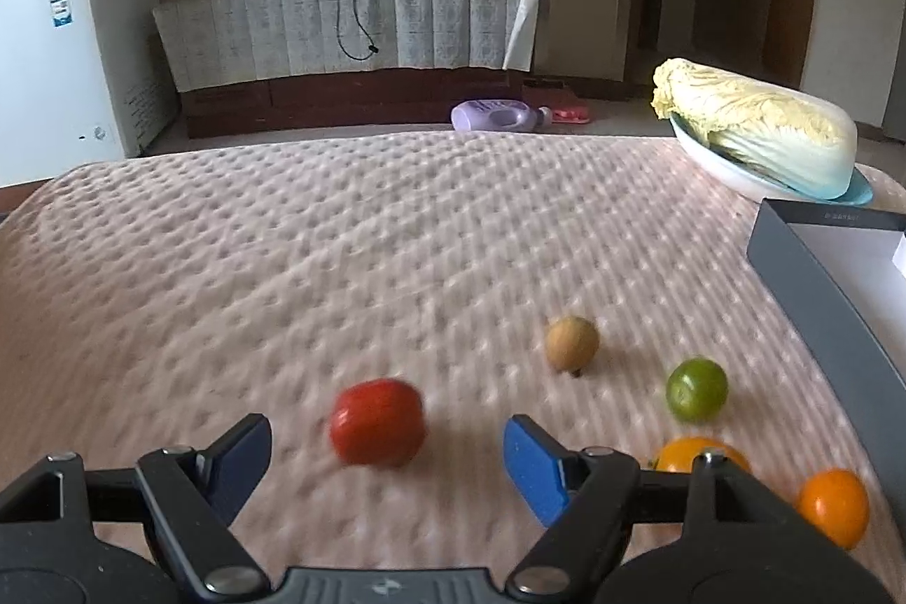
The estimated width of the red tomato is 3.4 cm.
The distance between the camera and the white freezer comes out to 125.8 cm.
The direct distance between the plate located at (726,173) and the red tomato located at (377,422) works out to 32.2 cm.
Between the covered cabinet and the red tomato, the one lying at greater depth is the covered cabinet.
